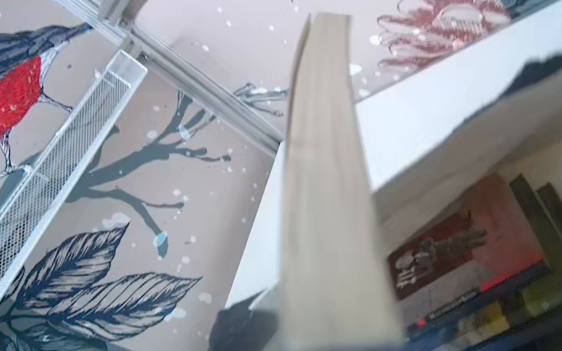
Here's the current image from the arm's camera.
camera range to point x=365, y=30	0.663 meters.
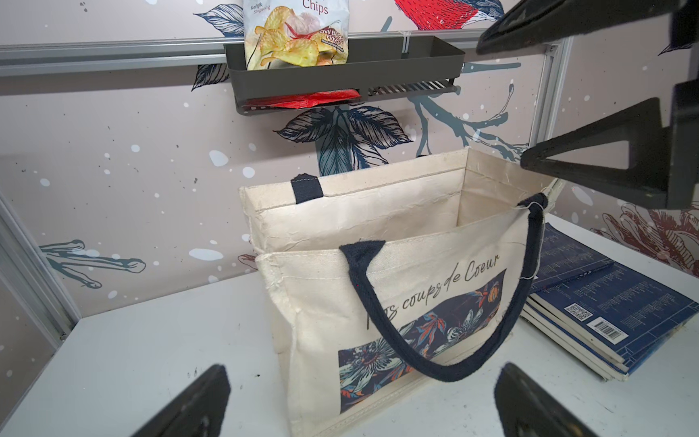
camera range to point x=521, y=59	0.693 meters.
